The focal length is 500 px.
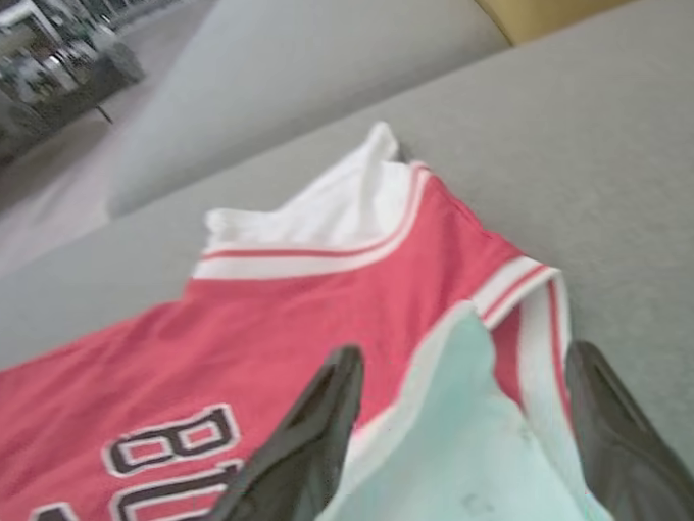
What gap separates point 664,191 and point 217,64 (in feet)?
2.393

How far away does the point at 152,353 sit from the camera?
290 millimetres

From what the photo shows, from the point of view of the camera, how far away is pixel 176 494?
0.223 metres

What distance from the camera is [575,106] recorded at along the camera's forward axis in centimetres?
29.3

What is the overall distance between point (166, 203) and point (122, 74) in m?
2.775

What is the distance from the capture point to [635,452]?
0.066 m

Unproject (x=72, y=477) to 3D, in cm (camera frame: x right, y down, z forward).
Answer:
(-12.4, 10.0, 25.7)

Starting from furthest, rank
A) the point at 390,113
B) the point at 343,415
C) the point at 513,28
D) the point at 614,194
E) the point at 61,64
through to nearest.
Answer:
the point at 61,64, the point at 513,28, the point at 390,113, the point at 614,194, the point at 343,415

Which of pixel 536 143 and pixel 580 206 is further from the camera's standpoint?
pixel 536 143

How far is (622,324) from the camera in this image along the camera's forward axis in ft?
0.590

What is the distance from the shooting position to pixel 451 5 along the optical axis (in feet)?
2.167

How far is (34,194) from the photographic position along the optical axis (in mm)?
2216

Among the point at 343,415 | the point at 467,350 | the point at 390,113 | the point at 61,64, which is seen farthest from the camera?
the point at 61,64

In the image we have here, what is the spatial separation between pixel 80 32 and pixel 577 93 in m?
3.118

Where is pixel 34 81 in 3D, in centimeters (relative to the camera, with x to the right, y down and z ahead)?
(-154.2, -89.7, 288.1)

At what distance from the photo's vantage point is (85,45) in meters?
2.859

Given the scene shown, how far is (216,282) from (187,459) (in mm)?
90

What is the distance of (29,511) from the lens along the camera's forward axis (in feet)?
0.840

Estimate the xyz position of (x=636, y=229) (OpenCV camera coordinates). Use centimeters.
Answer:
(12.8, -1.4, 20.7)

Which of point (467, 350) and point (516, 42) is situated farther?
point (516, 42)

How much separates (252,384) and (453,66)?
479 mm

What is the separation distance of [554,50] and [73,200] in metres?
1.907
